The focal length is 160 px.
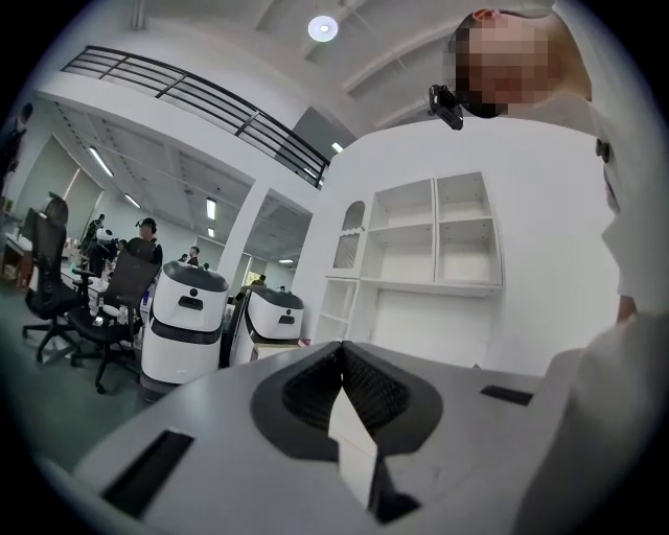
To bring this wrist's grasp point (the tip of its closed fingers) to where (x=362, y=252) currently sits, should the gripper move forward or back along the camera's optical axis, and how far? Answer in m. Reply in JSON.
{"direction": "forward", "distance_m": 0.831}

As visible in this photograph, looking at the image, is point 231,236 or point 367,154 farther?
point 367,154

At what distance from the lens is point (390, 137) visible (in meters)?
1.623

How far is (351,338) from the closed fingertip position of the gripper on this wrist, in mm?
827

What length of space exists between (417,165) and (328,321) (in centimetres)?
152.6

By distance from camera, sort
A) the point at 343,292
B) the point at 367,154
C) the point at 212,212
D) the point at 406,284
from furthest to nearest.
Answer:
the point at 212,212, the point at 367,154, the point at 343,292, the point at 406,284

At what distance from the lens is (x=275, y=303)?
1.287m

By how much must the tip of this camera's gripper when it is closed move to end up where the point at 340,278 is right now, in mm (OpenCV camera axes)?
(14, 36, 890)

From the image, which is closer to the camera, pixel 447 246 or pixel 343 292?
pixel 447 246

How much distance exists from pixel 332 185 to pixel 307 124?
2.466 metres

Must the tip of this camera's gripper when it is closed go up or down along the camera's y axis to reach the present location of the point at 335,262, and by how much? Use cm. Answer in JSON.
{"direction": "up", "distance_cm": 6.5}

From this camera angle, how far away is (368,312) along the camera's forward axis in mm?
972

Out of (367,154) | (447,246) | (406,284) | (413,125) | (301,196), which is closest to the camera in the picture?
(406,284)

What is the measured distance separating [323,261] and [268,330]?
0.919m

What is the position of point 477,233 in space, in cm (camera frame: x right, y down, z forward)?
(73.6, -16.2, 66.1)

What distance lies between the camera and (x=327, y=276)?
108.3 centimetres

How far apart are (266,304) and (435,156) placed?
196.1 centimetres

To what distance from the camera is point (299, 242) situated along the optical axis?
4327 mm

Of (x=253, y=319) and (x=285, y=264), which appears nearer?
(x=253, y=319)

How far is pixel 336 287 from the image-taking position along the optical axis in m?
1.114

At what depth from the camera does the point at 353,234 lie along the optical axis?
3.438 ft

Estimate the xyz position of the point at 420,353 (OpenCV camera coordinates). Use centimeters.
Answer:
(48.7, 52.0, 78.3)

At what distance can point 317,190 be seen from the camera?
242.9 cm

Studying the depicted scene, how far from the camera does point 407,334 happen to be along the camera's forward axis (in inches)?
34.69

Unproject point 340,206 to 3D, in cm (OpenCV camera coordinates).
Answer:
(4.3, -71.9, 188.4)

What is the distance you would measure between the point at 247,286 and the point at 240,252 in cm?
51.6

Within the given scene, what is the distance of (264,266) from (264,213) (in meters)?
3.982
